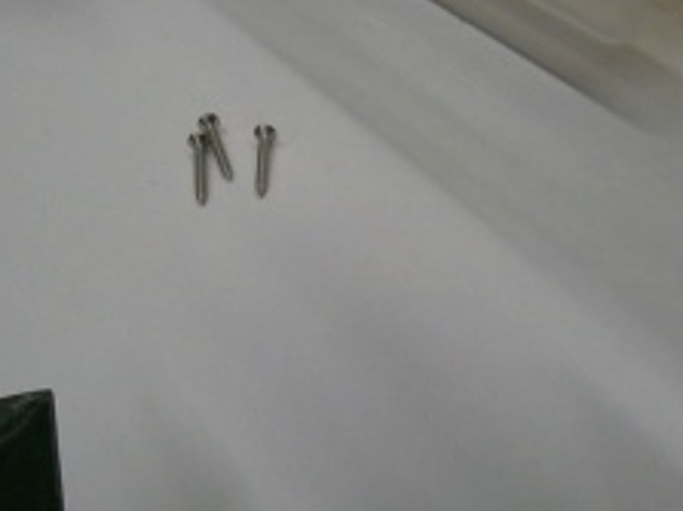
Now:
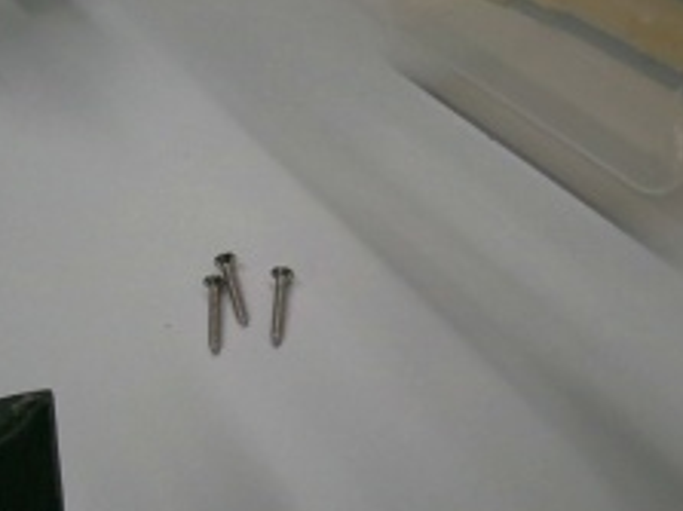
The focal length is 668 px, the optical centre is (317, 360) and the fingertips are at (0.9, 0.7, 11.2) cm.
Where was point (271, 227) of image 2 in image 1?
[252, 95]
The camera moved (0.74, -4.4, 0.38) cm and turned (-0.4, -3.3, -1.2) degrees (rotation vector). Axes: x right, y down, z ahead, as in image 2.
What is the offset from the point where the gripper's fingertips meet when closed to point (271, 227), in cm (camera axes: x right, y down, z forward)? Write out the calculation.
Same point in image 1: (252, 95)
Lens distortion: small
Corrected for the turn = (252, 95) rotated by (0.4, 3.3, 1.2) degrees = (296, 90)
Disparity in y = 90 − 227 = -137 px
Pixels from centre = 90 − 360 = -270 px
Depth = (focal length × move down − pixels from centre × move ahead) / disparity = (668 × (-4.4) − (-270) × 0.38) / (-137) = (-2939.2 − (-102.6)) / (-137) = -2836.6 / (-137) = 20.7 cm
Right of the camera = (x − centre x) × depth / focal length = (271 − 317) × 20.7 / 668 = -1.4 cm
Down from the camera = (y − centre y) × depth / focal length = (227 − 360) × 20.7 / 668 = -4.1 cm
From the fingertips = (right, down, depth) − fingertips = (-1.4, -4.1, 20.7) − (0.9, 0.7, 11.2) = (-2.3, -4.8, 9.5) cm
Between the fingers? no
